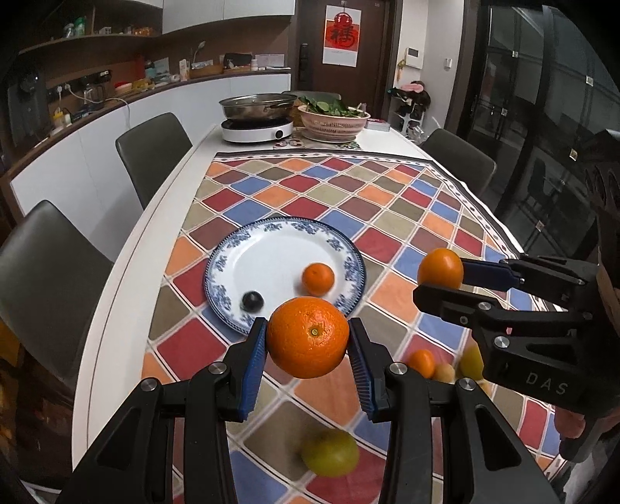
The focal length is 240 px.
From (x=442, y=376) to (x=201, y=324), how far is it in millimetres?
283

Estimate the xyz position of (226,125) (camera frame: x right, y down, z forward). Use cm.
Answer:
(-26.8, -45.5, 65.9)

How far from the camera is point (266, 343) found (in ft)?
0.348

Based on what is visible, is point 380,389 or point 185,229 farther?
point 185,229

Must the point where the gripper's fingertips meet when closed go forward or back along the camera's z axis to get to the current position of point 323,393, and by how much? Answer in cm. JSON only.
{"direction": "forward", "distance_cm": 8.6}

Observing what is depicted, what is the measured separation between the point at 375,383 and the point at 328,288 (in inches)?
8.34

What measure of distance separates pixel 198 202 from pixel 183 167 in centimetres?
23.7

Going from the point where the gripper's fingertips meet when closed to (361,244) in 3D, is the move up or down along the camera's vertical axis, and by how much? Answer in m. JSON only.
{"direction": "up", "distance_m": 0.065}

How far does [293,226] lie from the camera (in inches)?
14.85

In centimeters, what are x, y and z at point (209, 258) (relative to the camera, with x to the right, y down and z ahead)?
(-13.8, -0.7, 31.7)

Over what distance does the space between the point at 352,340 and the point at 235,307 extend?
19.9cm

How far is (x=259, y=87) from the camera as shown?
4.606 ft

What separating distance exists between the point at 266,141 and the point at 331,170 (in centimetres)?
30.0

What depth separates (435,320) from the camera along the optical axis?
0.915 feet

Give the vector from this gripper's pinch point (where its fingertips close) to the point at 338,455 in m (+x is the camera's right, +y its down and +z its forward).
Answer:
(0.024, 0.113, 0.009)

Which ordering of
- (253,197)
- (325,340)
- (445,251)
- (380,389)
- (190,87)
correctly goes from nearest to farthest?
(380,389)
(325,340)
(445,251)
(253,197)
(190,87)

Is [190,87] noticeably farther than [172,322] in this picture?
Yes

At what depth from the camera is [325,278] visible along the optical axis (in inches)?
11.03

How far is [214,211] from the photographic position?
0.420 metres

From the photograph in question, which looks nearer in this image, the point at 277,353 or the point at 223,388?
the point at 223,388

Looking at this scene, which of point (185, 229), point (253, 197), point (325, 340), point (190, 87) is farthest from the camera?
point (190, 87)

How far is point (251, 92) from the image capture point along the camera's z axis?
4.668ft

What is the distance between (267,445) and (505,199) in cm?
171.7

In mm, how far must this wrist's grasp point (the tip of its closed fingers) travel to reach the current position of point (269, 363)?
133

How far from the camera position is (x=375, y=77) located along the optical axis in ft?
5.681

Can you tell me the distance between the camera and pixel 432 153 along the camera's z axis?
2.523 feet

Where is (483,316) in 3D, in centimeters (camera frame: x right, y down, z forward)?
(8.4, 2.5, 8.9)
